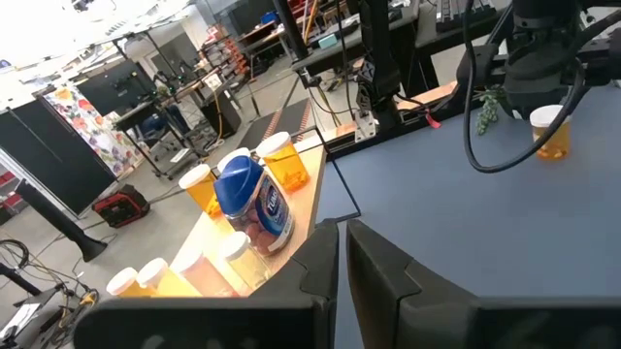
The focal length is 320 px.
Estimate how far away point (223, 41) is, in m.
4.405
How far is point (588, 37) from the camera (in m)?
0.317
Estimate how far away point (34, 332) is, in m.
2.436
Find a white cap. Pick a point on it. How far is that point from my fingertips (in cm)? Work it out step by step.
Where the fingertips would meet: at (342, 232), depth ≈ 11.0 cm
White cap: at (275, 143), depth ≈ 38.2 cm
Ahead = object depth - fingertip depth = 38.2 - 11.0 = 27.2 cm
Right of the fingertips ≈ -5.6 cm
Down from the fingertips ≈ -6.0 cm
Straight-line distance = sqrt(ahead^2 + right^2 + down^2) = sqrt(27.2^2 + (-5.6)^2 + (-6.0)^2) = 28.4 cm
